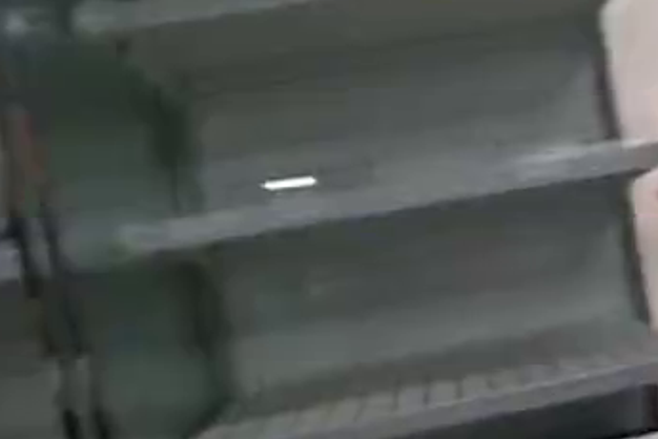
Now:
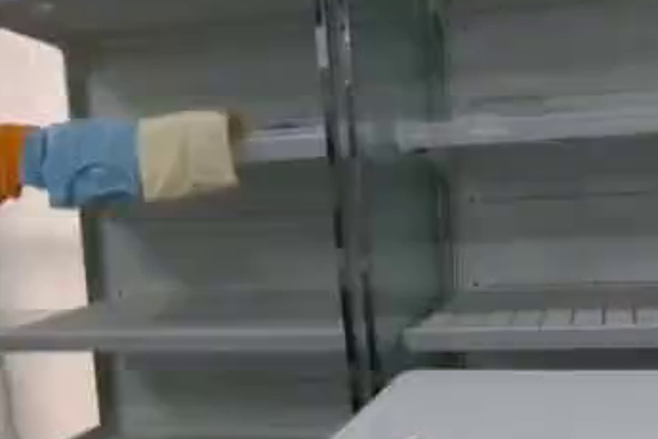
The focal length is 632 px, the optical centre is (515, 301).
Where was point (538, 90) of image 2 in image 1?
[298, 169]
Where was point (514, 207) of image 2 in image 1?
[289, 294]
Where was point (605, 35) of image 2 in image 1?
[360, 108]
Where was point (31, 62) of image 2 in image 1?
out of view
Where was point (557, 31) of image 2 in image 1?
[309, 108]
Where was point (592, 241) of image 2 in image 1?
[378, 318]
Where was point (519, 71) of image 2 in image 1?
[274, 152]
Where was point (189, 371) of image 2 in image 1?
out of view
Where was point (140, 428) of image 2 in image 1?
out of view
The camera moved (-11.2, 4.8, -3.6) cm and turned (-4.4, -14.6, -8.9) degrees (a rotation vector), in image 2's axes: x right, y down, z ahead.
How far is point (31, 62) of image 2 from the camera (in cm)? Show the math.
In image 1: out of view, so can't triangulate
Depth by eye ~ 180.6 cm
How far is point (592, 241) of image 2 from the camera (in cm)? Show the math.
In image 1: (378, 318)
Lens distortion: small
Corrected for the turn = (378, 318) rotated by (4.4, 14.6, 8.9) degrees = (543, 261)
Shift in x = 543 - 592 = -49 px
Pixels from centre = 543 - 515 = 28 px
Depth = (focal length * move right - pixels from centre * move ahead) / shift = (632 * (-11.2) - 28 * (-3.6)) / (-49) = (-7078.4 - (-100.8)) / (-49) = -6977.6 / (-49) = 142.4 cm
